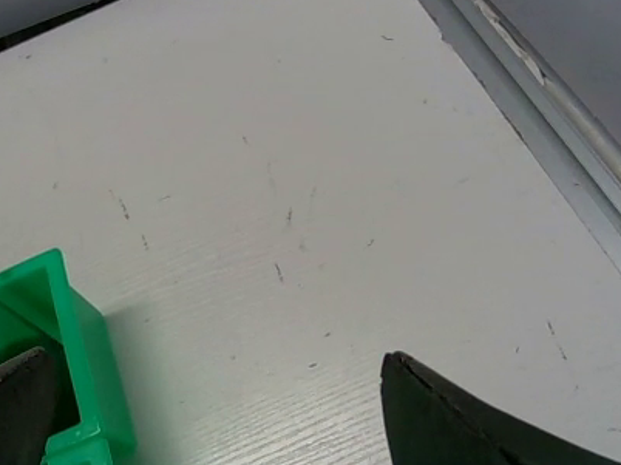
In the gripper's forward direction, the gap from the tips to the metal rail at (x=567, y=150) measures 27 centimeters.
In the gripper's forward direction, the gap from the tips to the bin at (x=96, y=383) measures 9 centimeters.
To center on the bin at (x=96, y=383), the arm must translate left.
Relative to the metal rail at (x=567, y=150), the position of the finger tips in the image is lower.
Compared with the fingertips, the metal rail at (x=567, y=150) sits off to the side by 23 centimeters right.
